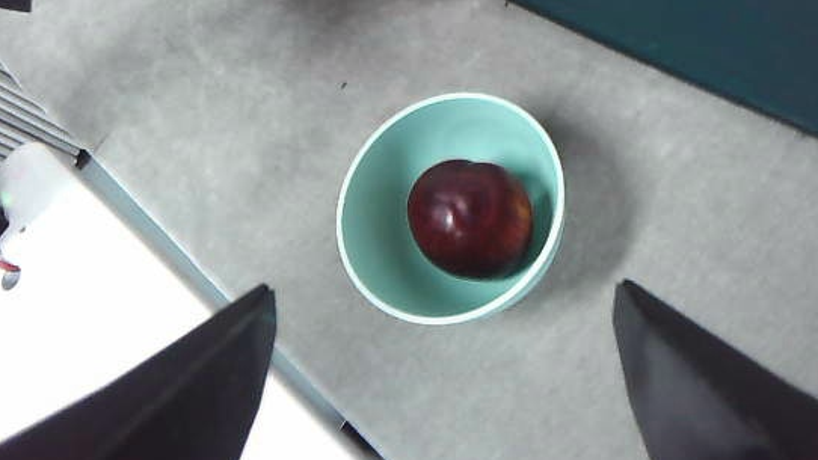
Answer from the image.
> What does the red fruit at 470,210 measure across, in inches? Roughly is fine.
My estimate is 2in.
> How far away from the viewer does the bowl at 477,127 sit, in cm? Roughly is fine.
The depth is 37cm.
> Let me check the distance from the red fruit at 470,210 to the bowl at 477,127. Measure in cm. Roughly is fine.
My estimate is 7cm.
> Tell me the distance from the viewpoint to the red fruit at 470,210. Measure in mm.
314mm from the camera.
